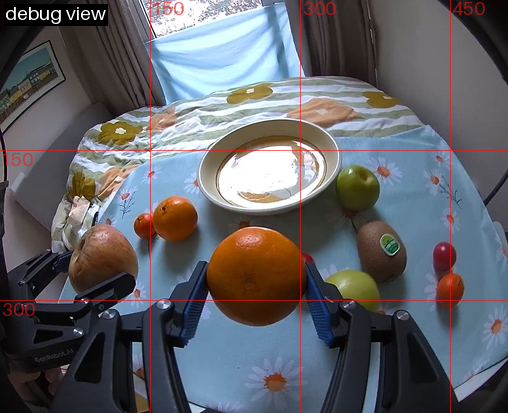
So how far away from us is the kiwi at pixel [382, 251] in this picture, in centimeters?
The depth of the kiwi at pixel [382, 251] is 14.2 centimetres.
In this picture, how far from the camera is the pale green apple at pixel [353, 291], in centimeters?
Relative to the camera, the pale green apple at pixel [353, 291] sits at a depth of 12.0 centimetres.
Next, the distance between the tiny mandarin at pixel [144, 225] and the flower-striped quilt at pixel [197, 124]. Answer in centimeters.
A string stretched from the tiny mandarin at pixel [144, 225] to the flower-striped quilt at pixel [197, 124] would measure 77.3 centimetres.
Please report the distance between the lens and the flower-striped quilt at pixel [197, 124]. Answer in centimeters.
Relative to the camera, the flower-striped quilt at pixel [197, 124] sits at a depth of 84.9 centimetres.
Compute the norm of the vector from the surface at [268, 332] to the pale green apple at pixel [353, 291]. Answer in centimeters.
The distance from the surface at [268, 332] to the pale green apple at pixel [353, 291] is 8.9 centimetres.
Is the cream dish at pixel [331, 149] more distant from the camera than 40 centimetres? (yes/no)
no
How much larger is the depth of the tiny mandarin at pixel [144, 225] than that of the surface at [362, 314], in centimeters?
Depth-wise, the tiny mandarin at pixel [144, 225] exceeds the surface at [362, 314] by 18.2 centimetres.
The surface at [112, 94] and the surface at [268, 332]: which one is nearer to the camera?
Out of the surface at [112, 94] and the surface at [268, 332], closest to the camera is the surface at [268, 332].
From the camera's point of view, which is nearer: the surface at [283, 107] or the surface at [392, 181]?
Of the surface at [283, 107] and the surface at [392, 181], the shallower in depth is the surface at [392, 181].
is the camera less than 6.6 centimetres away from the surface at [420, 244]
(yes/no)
no
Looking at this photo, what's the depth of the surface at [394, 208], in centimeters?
The camera is separated from the surface at [394, 208] by 19.8 centimetres.
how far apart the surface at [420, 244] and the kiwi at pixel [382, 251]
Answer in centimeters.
A string stretched from the surface at [420, 244] to the kiwi at pixel [382, 251] would measure 8.3 centimetres.
